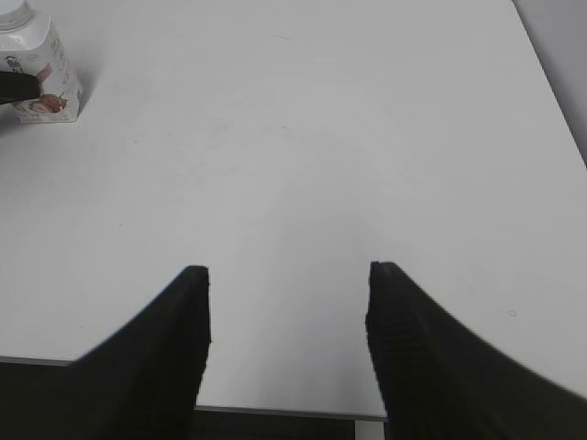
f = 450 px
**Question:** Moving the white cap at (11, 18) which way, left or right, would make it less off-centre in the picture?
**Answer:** Right

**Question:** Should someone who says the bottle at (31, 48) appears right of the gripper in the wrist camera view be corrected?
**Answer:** Yes

